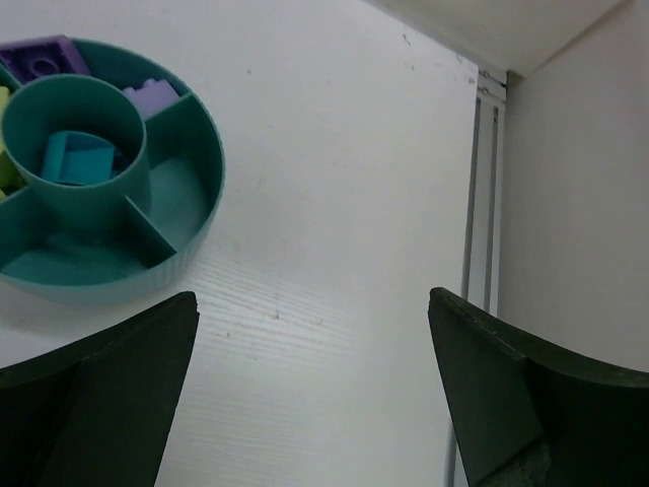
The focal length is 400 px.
### closer to the fingers: the metal rail at (484, 202) or the teal cup at (193, 217)
The teal cup is the closer one.

### How far left or right should I steer the arm to line up with the teal lego at (76, 156)?
Estimate: 136 mm left.

### In this picture, how far from the camera is the teal lego at (76, 156)?
225 mm, roughly.

